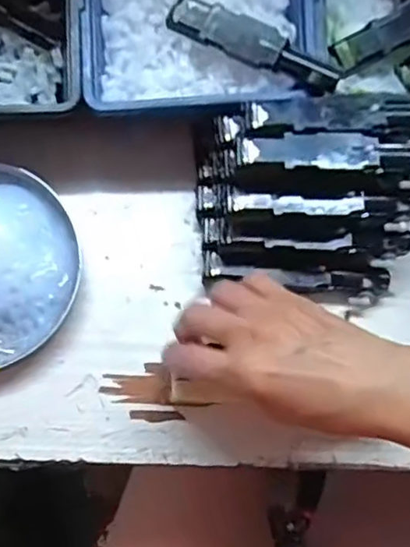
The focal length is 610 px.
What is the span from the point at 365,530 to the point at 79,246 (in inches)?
14.74

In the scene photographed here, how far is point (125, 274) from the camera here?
0.414 metres

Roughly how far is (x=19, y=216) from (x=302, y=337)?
202 millimetres

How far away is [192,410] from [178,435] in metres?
0.018

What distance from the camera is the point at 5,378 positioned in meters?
0.386

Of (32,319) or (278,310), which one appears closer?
(278,310)

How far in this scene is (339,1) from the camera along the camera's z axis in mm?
444

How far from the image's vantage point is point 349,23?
1.476 ft

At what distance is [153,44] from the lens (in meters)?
0.434

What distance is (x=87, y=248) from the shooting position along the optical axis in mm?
416

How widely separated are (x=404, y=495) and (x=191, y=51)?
0.412 m

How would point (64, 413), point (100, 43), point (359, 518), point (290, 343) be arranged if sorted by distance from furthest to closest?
point (359, 518)
point (100, 43)
point (64, 413)
point (290, 343)

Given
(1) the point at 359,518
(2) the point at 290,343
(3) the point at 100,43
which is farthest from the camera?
(1) the point at 359,518

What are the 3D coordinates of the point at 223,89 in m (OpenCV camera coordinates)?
(0.010, -0.116, 0.423)

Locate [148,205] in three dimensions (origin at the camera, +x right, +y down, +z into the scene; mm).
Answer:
(-40, -46, 435)

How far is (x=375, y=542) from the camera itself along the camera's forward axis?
0.552 m

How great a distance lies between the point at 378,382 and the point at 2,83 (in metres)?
0.325

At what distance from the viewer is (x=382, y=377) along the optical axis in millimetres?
303

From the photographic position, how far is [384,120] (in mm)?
385

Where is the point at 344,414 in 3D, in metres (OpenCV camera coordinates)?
(0.068, 0.070, 0.304)

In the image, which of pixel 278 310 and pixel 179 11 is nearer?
pixel 278 310

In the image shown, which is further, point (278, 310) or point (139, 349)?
point (139, 349)

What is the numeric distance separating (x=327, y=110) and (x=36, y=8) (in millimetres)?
216
